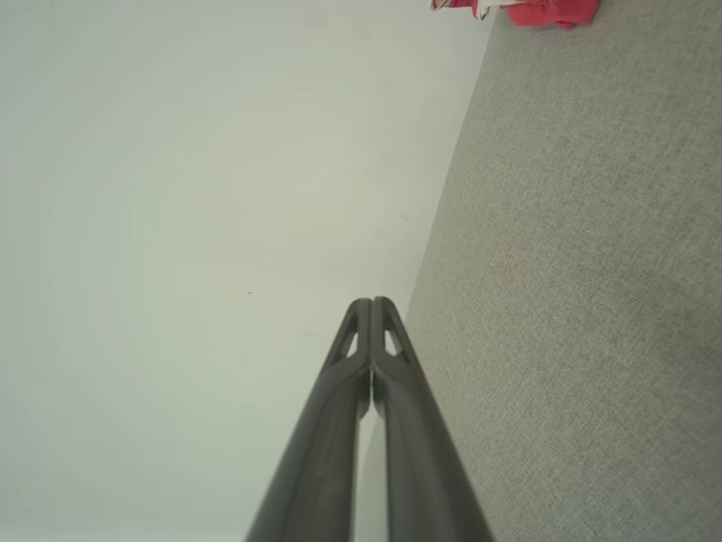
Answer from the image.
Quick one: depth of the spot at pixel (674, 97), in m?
~0.146 m
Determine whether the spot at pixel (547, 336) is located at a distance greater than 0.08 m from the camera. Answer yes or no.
yes
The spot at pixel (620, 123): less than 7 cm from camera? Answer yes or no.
no
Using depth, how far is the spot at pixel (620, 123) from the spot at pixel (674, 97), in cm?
~2.7 cm
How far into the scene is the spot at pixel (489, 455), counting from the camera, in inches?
~9.0 in
